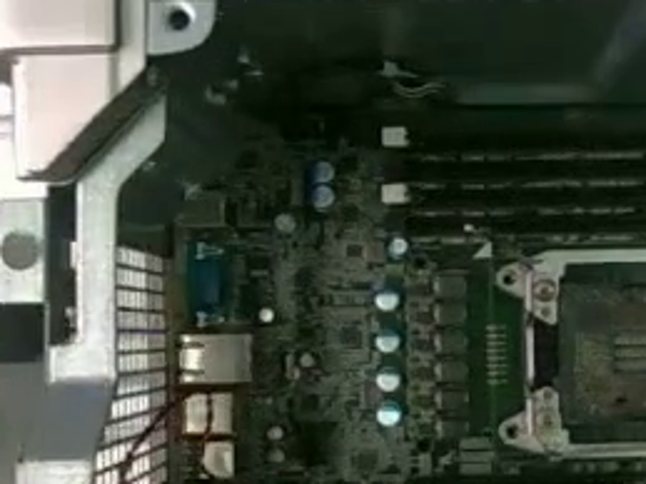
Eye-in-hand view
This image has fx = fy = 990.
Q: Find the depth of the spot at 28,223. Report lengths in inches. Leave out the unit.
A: 9.4
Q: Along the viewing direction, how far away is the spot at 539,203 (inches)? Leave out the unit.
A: 14.1
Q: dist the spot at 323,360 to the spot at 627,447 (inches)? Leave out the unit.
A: 4.6
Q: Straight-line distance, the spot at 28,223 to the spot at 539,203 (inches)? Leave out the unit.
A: 7.5
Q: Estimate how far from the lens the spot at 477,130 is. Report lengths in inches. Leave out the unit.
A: 14.3
